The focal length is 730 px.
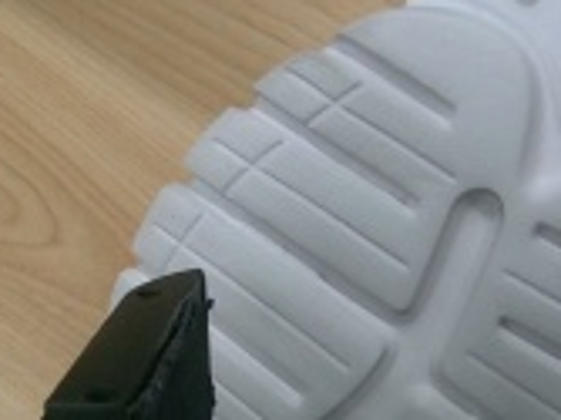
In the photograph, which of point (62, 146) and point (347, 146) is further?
point (62, 146)

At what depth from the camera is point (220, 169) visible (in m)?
0.129

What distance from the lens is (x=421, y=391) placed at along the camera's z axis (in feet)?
0.396

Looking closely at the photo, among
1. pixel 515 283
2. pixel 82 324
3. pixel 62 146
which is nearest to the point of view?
pixel 515 283

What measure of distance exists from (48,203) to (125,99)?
0.123 feet

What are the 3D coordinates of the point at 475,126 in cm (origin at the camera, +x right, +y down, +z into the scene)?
(3.2, -1.4, 11.8)

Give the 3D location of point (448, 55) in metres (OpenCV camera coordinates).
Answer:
(0.027, -0.025, 0.119)

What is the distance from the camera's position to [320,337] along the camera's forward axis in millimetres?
125

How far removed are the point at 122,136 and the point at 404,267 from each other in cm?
11.8

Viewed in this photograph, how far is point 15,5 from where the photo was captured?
23.4 cm

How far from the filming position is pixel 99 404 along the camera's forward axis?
0.068 m

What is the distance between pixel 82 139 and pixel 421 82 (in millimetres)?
124

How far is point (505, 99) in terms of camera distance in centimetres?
11.7

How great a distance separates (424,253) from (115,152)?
11.9 centimetres

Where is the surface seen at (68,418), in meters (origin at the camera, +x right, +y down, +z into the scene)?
(-0.020, 0.020, 0.068)

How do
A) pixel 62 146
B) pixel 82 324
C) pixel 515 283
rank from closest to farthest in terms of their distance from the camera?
1. pixel 515 283
2. pixel 82 324
3. pixel 62 146

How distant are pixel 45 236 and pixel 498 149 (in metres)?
0.134

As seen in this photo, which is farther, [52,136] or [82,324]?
[52,136]

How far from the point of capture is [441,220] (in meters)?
0.119

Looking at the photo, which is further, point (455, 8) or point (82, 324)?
point (82, 324)

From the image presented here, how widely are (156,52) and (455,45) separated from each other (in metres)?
0.124

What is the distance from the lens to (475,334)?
118mm

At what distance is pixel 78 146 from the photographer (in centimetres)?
21.4
